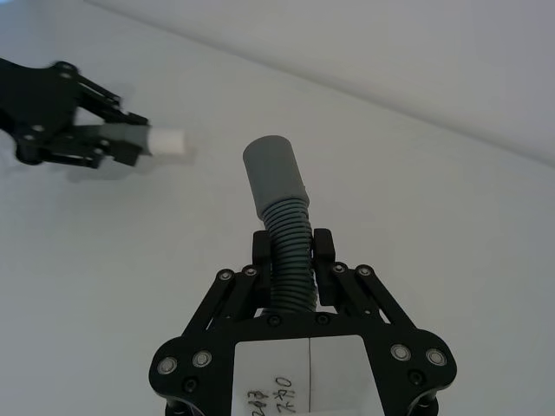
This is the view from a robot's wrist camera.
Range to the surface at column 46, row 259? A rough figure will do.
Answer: ~236 mm
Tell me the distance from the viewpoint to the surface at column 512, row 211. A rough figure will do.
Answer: ~263 mm
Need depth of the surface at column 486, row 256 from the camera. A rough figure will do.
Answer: ~242 mm
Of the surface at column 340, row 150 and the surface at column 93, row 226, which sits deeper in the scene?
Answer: the surface at column 340, row 150
